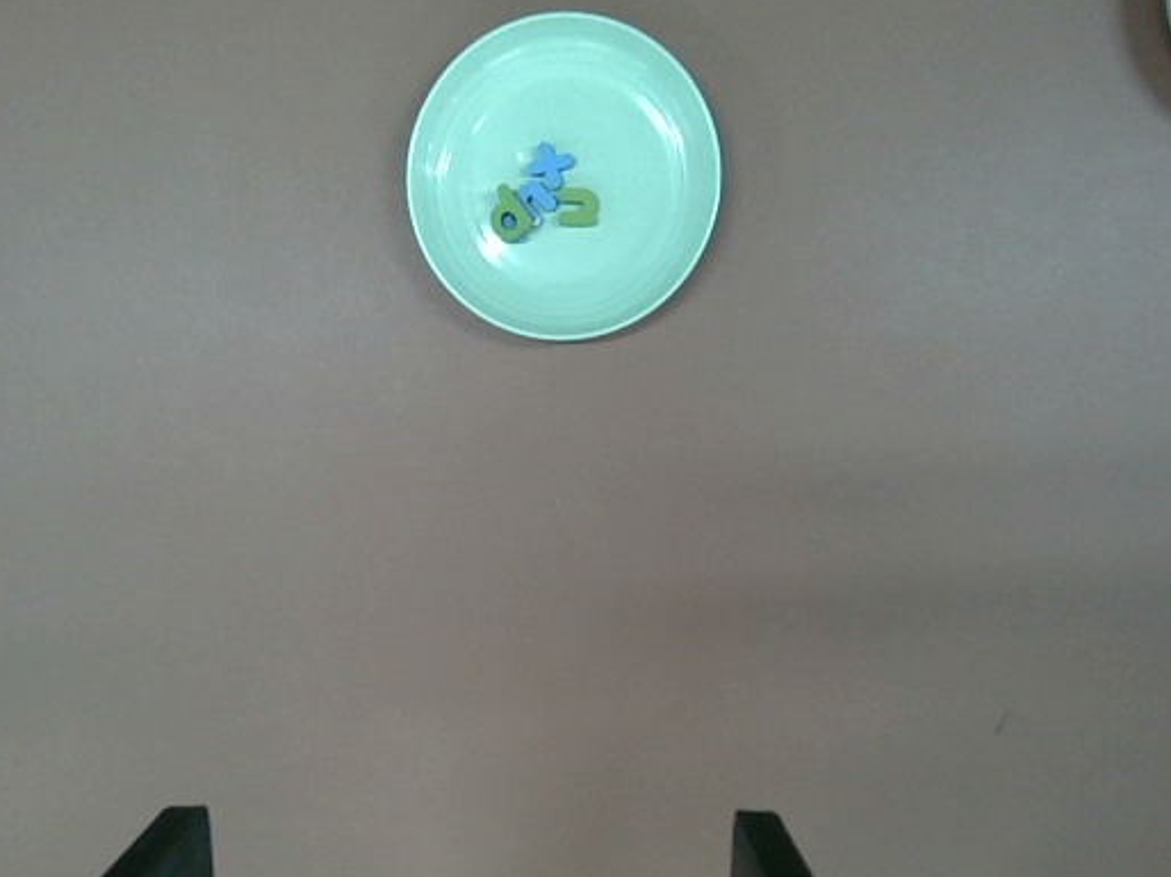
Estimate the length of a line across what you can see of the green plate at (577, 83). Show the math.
Physical span ≈ 19.9 cm
Opposite edges: (408, 176), (721, 176)
Span in pixels = 721 - 408 = 313 px
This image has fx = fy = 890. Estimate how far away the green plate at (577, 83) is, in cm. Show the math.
Distance = focal length · physical span / span in pixels = 890 · 19.9 / 313 = 56.6 cm
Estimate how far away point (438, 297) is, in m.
0.600
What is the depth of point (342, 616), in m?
0.641
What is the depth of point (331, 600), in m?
0.639
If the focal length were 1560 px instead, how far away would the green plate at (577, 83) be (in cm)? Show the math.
Distance = focal length · physical span / span in pixels = 1560 · 19.9 / 313 = 99.2 cm
